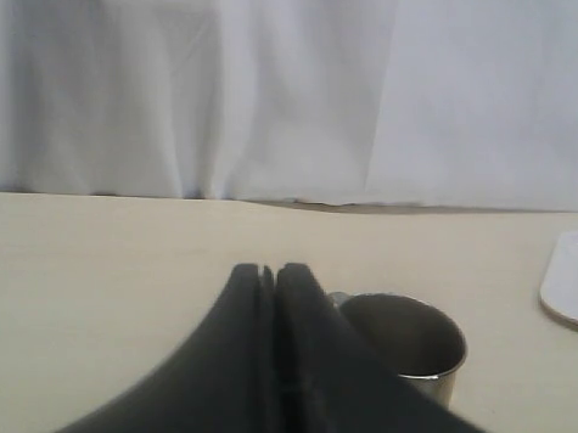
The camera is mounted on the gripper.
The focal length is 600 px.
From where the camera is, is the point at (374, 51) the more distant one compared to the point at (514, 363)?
yes

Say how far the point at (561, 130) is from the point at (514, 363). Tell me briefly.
~35.2 centimeters

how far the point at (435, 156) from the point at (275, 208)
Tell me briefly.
Just about 20.0 centimeters.

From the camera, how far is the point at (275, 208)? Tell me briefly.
71.8 centimeters, roughly.

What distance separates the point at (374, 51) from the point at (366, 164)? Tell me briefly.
Just about 13.3 centimeters.

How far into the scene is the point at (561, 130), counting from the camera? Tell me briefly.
The point at (561, 130) sits about 72.5 centimeters away.

